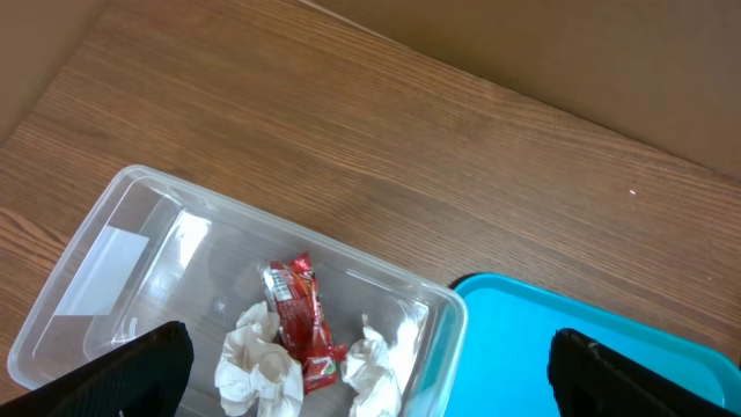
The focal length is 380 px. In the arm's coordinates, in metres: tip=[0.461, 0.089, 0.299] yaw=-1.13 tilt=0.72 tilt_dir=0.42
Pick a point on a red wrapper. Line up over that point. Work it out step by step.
Red wrapper: pixel (292, 291)
Going straight down, the gripper lands at: (362, 318)
Offset right in the image: about -0.069 m
Offset up in the image: about 0.025 m
Image right, in the arm's axes = (cos(yaw), sin(yaw)) = (cos(-1.13), sin(-1.13)) = (0.427, -0.904)
Image up, in the arm's axes = (-sin(yaw), cos(yaw)) = (0.904, 0.427)
Move = offset right * image right + offset up * image up = -0.069 * (0.427, -0.904) + 0.025 * (0.904, 0.427) = (-0.007, 0.073) m
Target = tip + move = (0.461, 0.089) + (-0.007, 0.073) = (0.454, 0.162) m
Distance to move = sqrt((-0.007)^2 + 0.073^2) = 0.073 m
Lined up before moving (within 0.02 m)? 0.073 >= 0.02, so no
